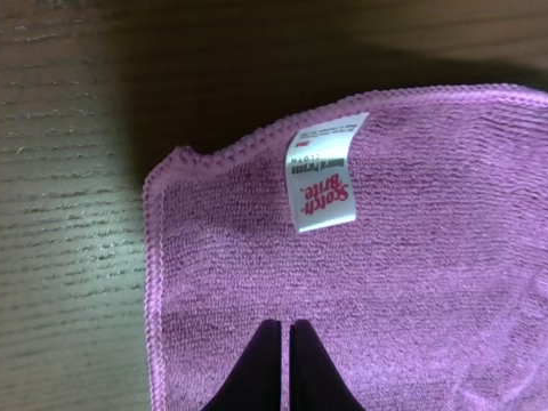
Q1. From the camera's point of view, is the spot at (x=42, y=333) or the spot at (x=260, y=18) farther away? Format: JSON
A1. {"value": "spot at (x=42, y=333)"}

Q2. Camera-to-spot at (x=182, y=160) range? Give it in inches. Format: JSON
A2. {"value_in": 4.1}

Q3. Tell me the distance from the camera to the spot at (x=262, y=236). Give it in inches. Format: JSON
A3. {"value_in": 4.6}

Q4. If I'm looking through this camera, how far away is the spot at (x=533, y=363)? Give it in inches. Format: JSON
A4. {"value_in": 6.4}

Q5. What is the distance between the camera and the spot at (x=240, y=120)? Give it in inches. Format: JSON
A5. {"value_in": 4.2}

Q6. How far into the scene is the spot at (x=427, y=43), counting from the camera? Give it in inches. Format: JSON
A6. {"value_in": 4.3}

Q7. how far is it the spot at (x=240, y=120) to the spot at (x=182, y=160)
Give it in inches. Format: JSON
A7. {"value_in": 0.8}

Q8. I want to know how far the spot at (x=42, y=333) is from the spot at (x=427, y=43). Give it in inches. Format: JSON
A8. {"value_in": 5.9}

